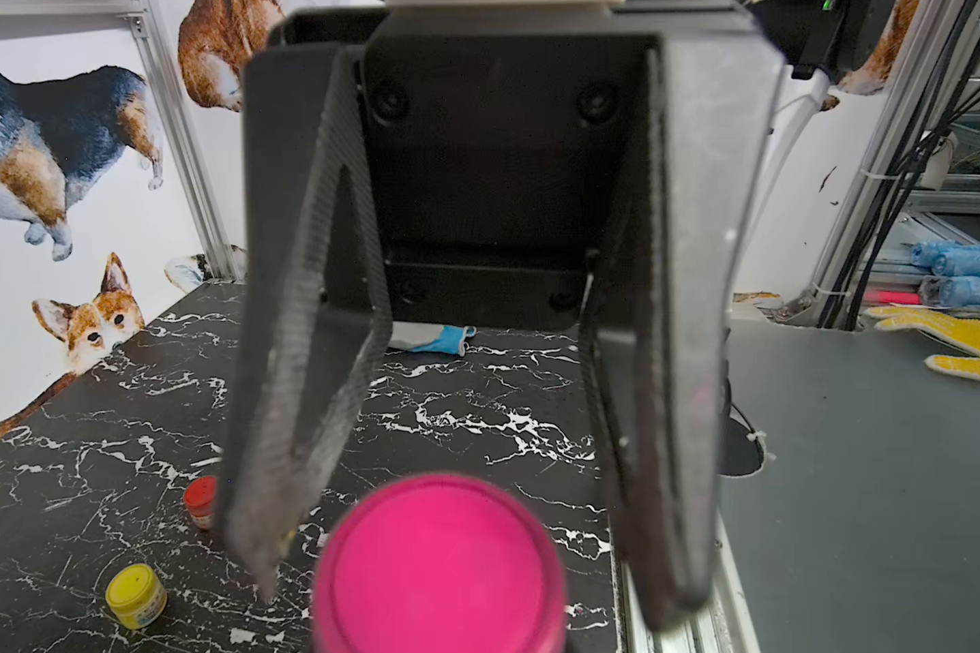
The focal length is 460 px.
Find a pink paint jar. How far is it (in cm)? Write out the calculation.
Position in the image: (437, 587)
Edge pixels: (312, 612), (564, 612)
Span in pixels = 564 − 312 = 252 px
Real span ≈ 3.2 cm
Depth = focal length × real span ÷ span in pixels = 460 × 3.2 ÷ 252 = 5.8 cm
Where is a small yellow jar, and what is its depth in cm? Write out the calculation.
Position in the image: (136, 595)
Edge pixels: (119, 572), (154, 619)
Span in pixels = √((154 − 119)² + (619 − 572)²) = 59 px
Real span ≈ 4.4 cm
Depth = focal length × real span ÷ span in pixels = 460 × 4.4 ÷ 59 = 34.3 cm
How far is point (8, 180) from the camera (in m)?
0.579
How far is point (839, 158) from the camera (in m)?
0.613
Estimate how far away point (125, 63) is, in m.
0.705
